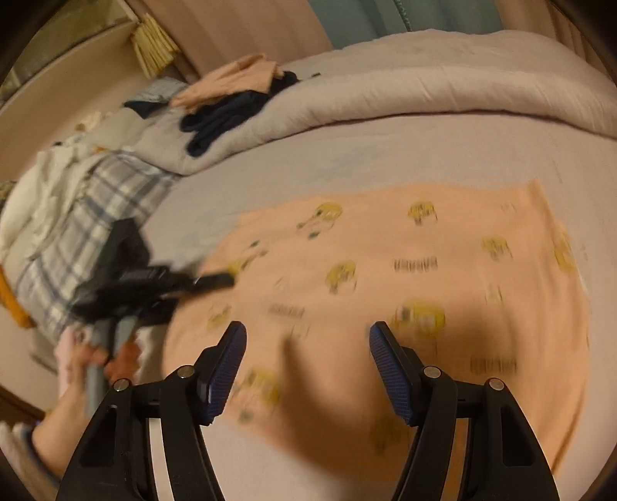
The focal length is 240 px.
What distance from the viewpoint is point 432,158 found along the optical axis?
0.708ft

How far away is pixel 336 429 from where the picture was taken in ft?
0.349

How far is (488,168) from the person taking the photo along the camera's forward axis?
17.3 cm

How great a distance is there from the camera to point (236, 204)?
0.347 m

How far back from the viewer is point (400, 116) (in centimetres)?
30.0

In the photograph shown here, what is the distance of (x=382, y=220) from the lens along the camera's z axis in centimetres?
18.9

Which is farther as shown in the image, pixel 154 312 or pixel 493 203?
pixel 154 312

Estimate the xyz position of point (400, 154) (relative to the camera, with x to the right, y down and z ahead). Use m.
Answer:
(0.109, -0.129, 0.244)

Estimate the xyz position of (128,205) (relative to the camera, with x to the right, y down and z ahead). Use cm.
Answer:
(-48.9, -15.9, 49.6)

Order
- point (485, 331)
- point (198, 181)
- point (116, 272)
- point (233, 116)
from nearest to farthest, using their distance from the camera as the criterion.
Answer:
point (485, 331) < point (116, 272) < point (233, 116) < point (198, 181)

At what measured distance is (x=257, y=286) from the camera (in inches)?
7.68

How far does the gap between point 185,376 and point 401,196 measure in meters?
0.206

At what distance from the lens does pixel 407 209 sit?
0.183 metres

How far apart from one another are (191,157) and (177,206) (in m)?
0.158

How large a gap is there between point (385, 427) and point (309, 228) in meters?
0.175

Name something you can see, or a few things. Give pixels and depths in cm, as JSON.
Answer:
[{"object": "pale bed sheet", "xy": [385, 153], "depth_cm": 25.7}, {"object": "peach garment", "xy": [235, 77], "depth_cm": 36.9}, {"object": "peach cloth", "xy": [385, 278], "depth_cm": 15.1}, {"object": "rolled duvet", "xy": [424, 92], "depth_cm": 25.2}]

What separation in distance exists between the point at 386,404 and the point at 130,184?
2.426 ft

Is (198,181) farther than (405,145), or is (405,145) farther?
(198,181)
